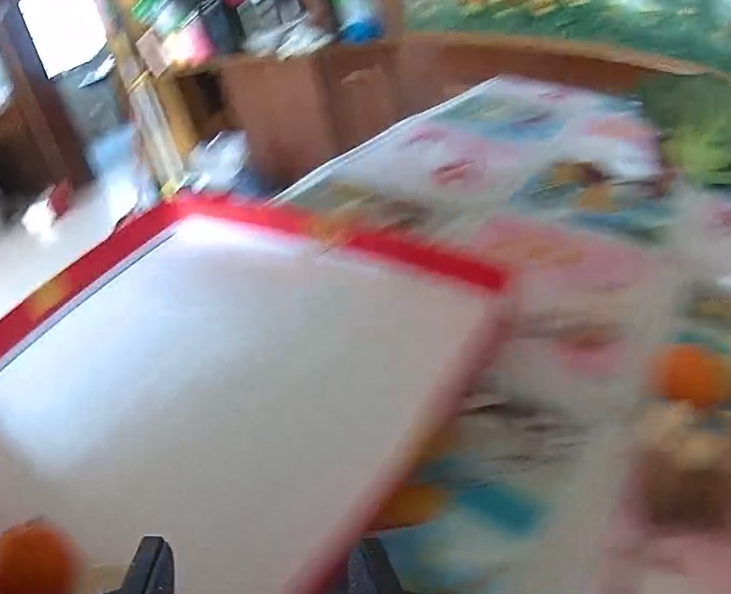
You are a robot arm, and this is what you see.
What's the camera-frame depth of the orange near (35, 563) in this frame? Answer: The z-distance from the camera to the orange near (35, 563) is 13.1 cm.
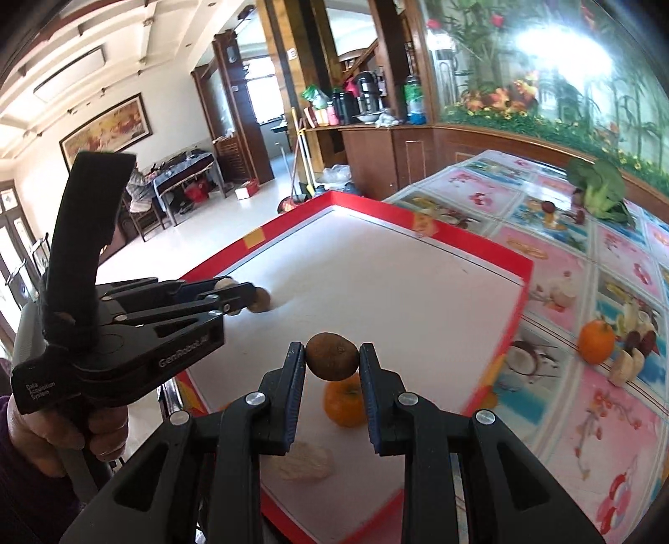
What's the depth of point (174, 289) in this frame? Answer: The z-distance from the camera to point (174, 289) is 16.3 cm.
